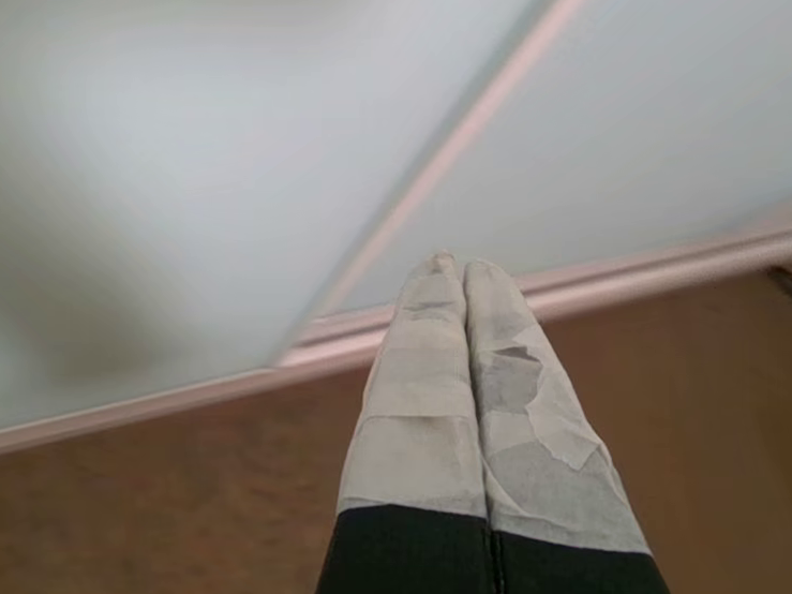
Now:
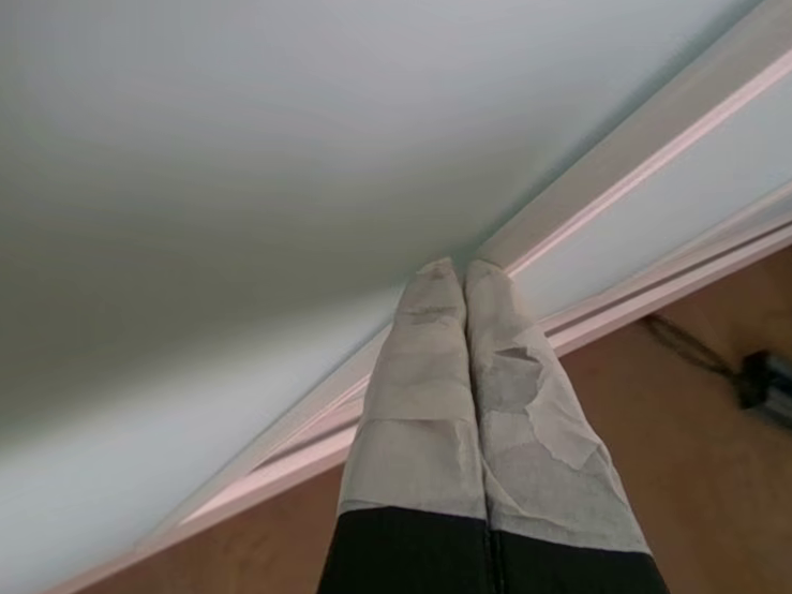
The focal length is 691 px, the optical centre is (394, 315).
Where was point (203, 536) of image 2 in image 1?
[349, 377]
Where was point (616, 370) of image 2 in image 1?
[735, 312]
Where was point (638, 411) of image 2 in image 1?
[749, 353]
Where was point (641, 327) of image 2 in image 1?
[766, 274]
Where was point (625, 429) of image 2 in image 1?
[734, 367]
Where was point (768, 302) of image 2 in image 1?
out of view
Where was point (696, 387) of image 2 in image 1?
out of view
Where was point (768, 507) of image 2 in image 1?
out of view
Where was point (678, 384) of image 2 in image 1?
out of view
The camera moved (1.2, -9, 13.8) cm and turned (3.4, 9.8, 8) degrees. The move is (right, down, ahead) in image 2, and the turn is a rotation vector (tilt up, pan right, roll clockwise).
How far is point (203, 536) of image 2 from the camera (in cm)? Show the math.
Same point in image 1: (349, 377)
Lens distortion: small
Without the rotation = (349, 377) rotated by (-3.4, -9.8, -8) degrees = (240, 435)
Shift in y = 435 - 536 = -101 px
Pixels from centre = 435 - 315 = 120 px
Depth = (focal length * move down - pixels from centre * move ahead) / shift = (691 * (-9) - 120 * 13.8) / (-101) = (-6219 - 1656) / (-101) = -7875 / (-101) = 78.0 cm
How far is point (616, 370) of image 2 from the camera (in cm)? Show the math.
Same point in image 1: (735, 312)
Lens distortion: small
Without the rotation = (735, 312) rotated by (-3.4, -9.8, -8) degrees = (598, 315)
Shift in y = 315 - 370 = -55 px
Pixels from centre = 315 - 315 = 0 px
Depth = (focal length * move down - pixels from centre * move ahead) / shift = (691 * (-9) - 0 * 13.8) / (-55) = (-6219 - 0) / (-55) = -6219 / (-55) = 113.1 cm
